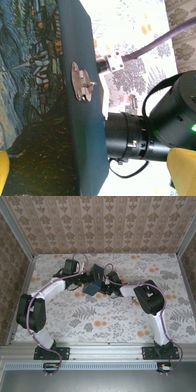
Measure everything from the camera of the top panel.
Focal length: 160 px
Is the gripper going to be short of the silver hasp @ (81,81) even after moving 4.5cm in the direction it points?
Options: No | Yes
No
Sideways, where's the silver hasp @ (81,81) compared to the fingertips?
left 0.4cm
